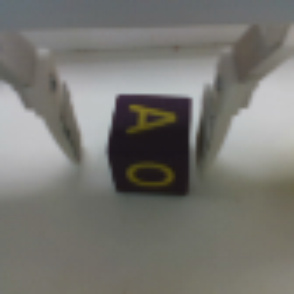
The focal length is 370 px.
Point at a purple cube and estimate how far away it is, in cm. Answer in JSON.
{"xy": [148, 148], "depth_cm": 15.4}
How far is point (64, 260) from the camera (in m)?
0.162
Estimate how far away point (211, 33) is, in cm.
23.6
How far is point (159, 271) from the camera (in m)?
0.157
